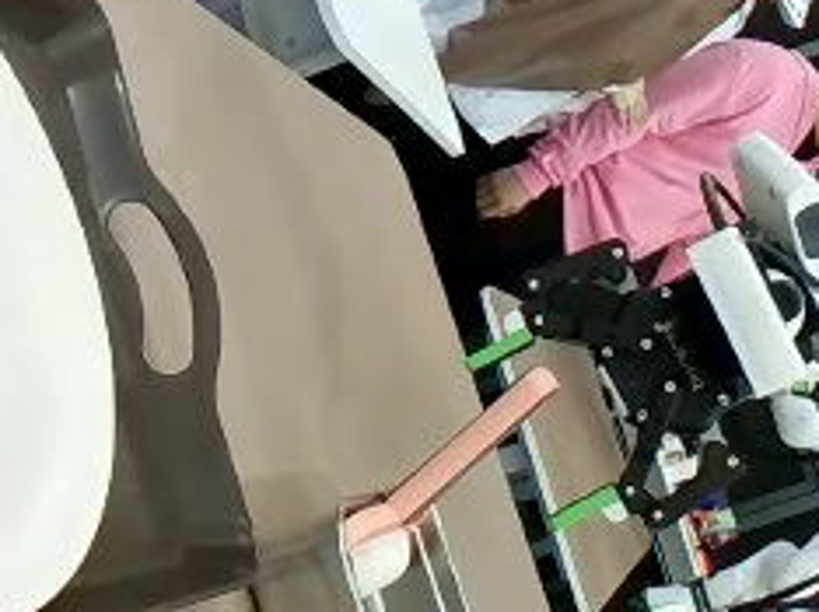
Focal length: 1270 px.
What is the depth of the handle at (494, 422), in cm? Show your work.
Physical size ≈ 11.1 cm
Edges: (393, 515), (551, 372)
Apparent size = √((551 − 393)² + (515 − 372)²) = 213 px
Depth = focal length × physical size ÷ apparent size = 1270 × 11.1 ÷ 213 = 66.2 cm
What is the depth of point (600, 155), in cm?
219.7
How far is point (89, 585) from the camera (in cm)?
44.7
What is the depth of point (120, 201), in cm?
57.5
